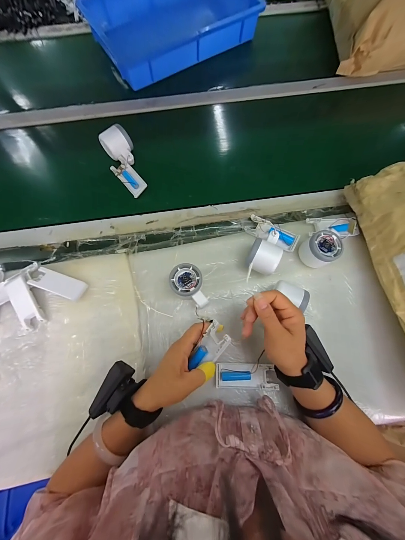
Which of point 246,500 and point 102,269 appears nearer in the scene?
point 246,500

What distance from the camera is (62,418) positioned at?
0.346 metres

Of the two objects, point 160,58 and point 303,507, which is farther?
point 160,58

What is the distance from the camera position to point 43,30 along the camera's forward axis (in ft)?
2.057

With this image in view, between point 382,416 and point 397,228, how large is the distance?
318 mm

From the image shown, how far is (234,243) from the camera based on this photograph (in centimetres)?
42.4

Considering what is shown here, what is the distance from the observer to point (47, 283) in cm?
38.4

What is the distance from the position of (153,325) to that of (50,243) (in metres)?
0.283

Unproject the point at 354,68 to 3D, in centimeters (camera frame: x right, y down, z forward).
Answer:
(38.6, -51.0, 52.4)

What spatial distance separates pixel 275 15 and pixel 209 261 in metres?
0.852

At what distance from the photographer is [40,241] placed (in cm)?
43.7

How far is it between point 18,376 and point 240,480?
1.280ft

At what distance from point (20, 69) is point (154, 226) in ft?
4.140

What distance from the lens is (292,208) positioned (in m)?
0.446

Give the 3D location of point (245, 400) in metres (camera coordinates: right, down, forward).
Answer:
(0.073, 0.222, 0.351)

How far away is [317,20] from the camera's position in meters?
0.649

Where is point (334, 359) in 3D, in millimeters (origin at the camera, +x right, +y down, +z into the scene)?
(239, 163, 375)

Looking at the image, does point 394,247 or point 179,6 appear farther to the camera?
point 179,6

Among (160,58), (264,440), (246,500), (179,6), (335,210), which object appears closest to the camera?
(246,500)

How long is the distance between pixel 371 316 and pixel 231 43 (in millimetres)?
794

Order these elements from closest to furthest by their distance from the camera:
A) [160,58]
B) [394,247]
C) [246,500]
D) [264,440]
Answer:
1. [246,500]
2. [264,440]
3. [394,247]
4. [160,58]

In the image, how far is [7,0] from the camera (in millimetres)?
628

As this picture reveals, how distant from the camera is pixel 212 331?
0.309 meters
